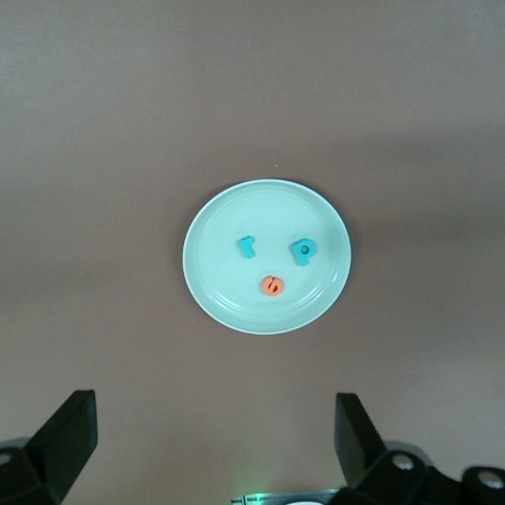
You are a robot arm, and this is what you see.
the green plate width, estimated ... 19.8 cm.
